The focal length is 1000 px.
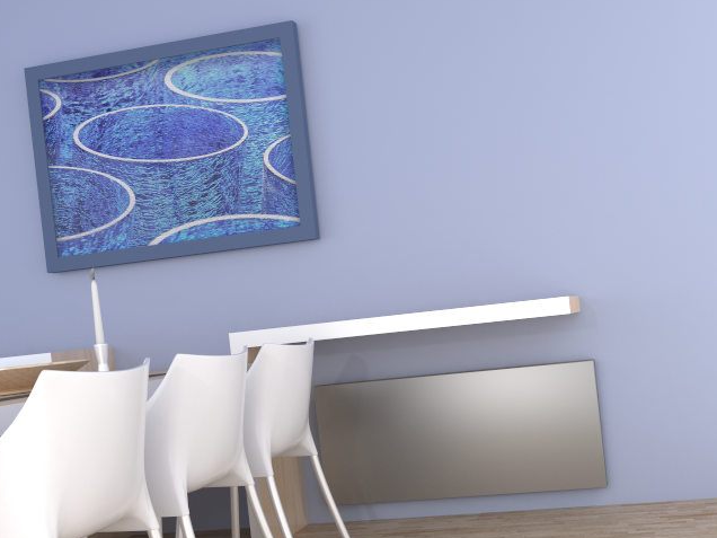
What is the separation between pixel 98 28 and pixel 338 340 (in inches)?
68.5

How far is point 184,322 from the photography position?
14.5 ft

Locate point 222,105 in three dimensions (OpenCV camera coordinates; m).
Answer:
(-0.56, -0.68, 4.31)

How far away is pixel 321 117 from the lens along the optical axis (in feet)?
14.0

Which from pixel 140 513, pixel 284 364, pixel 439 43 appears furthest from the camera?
pixel 439 43

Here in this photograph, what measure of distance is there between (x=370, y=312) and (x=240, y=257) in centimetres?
62

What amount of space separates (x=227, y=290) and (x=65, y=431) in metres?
2.23

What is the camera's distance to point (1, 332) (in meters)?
4.68

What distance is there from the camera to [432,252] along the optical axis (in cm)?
410

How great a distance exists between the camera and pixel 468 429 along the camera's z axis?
396 centimetres

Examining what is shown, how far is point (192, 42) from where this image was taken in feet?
14.3

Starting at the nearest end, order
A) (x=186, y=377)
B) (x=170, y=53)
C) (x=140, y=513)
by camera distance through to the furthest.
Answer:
(x=140, y=513) < (x=186, y=377) < (x=170, y=53)

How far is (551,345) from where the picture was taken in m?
3.95

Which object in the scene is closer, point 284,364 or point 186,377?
point 186,377

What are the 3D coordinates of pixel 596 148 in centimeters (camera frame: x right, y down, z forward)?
(94, -48, 392)

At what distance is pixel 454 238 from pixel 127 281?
1.48 meters

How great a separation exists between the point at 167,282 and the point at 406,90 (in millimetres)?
1329

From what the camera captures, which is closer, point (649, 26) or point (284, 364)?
point (284, 364)

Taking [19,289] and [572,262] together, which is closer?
[572,262]

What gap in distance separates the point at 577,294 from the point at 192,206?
1666mm

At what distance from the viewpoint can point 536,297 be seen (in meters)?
3.97

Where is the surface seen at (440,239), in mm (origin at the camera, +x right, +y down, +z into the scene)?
(335, -120, 4094)

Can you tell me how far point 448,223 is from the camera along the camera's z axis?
4.08 metres
